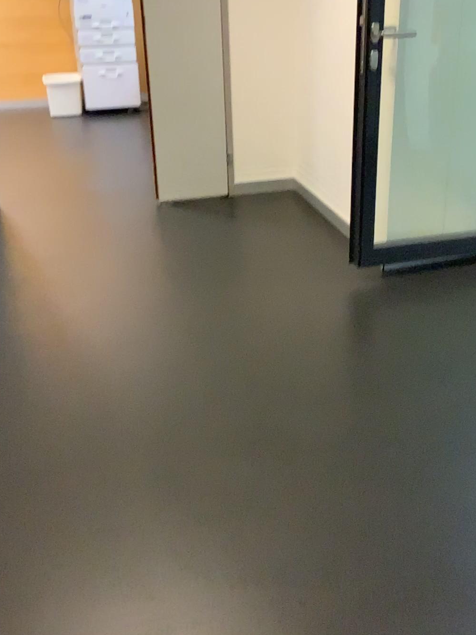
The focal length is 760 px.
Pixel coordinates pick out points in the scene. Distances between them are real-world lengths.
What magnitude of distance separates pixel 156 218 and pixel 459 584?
2.94 m

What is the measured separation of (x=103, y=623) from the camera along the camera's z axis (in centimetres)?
178

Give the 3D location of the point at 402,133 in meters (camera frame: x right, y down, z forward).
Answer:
(0.70, -0.79, 3.16)

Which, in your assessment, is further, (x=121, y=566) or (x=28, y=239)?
(x=28, y=239)

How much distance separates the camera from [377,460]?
2.23m

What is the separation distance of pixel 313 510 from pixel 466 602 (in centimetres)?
46

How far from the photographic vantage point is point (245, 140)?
449cm

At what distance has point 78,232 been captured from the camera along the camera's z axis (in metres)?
4.14

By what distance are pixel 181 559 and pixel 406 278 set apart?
1.86 metres

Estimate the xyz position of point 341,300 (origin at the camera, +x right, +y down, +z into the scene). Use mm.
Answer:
(444, -74, 3217)

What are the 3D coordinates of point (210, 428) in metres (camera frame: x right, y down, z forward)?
(-0.09, 0.35, 2.43)

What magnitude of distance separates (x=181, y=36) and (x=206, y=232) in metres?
1.11

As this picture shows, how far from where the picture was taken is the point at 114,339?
3.00 meters

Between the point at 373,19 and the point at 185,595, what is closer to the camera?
the point at 185,595

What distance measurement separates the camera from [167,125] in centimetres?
431

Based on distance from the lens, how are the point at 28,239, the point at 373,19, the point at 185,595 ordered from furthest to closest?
1. the point at 28,239
2. the point at 373,19
3. the point at 185,595

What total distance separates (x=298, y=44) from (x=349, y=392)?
249 cm

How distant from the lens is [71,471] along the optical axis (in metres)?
2.28

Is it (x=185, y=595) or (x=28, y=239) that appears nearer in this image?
(x=185, y=595)

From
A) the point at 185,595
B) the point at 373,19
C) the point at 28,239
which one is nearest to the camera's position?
the point at 185,595

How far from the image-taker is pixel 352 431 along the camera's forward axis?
2369 mm

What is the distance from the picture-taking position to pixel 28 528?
2075 millimetres

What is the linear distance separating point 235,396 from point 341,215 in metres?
1.68
